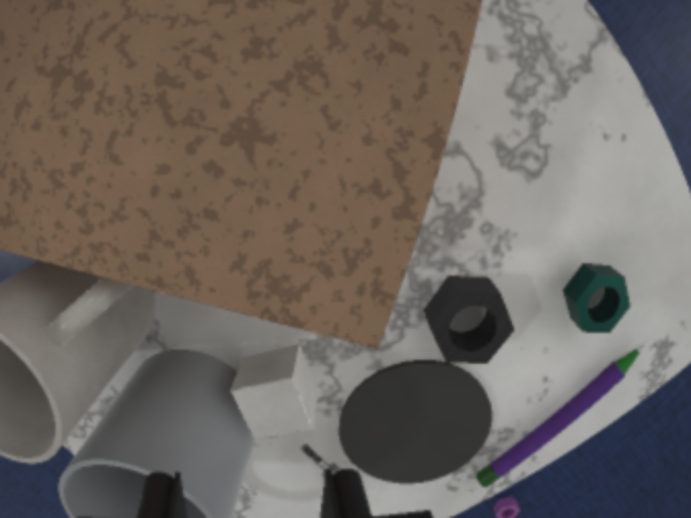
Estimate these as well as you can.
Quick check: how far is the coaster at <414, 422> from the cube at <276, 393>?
~4 inches
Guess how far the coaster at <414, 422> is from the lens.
~10 inches
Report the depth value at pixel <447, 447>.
~10 inches
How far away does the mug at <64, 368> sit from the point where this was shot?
~6 inches
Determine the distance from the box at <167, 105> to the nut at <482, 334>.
~7 inches
